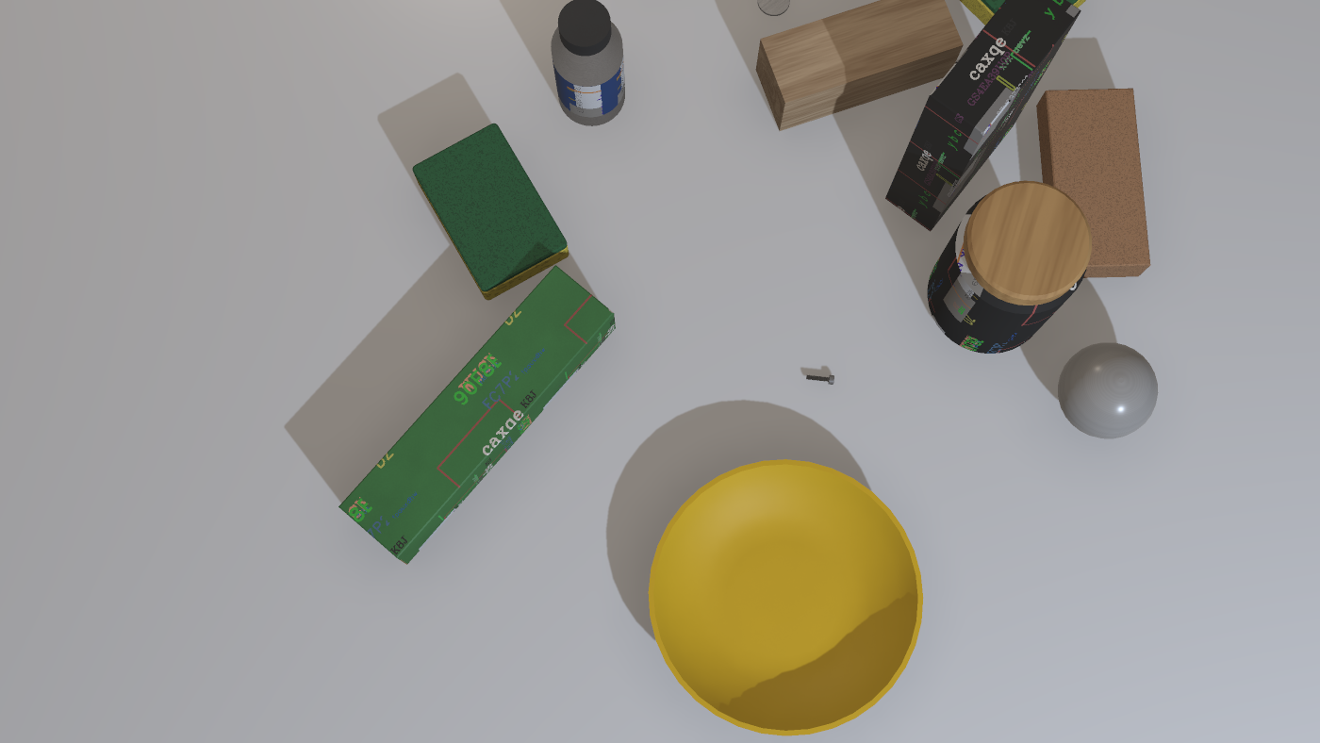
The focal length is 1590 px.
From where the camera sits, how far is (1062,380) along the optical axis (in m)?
0.930

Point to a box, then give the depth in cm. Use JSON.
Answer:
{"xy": [479, 415], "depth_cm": 92.0}

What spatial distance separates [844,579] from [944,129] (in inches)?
10.57

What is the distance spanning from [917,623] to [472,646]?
0.258 m

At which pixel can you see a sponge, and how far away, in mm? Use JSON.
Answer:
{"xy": [491, 211], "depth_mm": 959}

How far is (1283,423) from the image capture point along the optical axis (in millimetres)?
958

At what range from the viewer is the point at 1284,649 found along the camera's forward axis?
92.8cm

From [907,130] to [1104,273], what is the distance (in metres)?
0.151

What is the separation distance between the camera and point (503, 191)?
3.155 feet

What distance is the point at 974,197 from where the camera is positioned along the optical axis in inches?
38.94

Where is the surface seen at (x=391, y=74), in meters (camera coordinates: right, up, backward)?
(-0.170, 0.188, -1.006)

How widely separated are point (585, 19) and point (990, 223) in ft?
0.835

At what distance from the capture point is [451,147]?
3.176ft

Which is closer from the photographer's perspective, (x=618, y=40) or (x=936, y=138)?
(x=936, y=138)

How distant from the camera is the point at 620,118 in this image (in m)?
1.000

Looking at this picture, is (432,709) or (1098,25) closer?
(432,709)

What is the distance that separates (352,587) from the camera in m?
0.935

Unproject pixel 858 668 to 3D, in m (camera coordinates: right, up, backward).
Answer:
(0.114, -0.171, -0.914)

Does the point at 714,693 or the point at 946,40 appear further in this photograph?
the point at 946,40
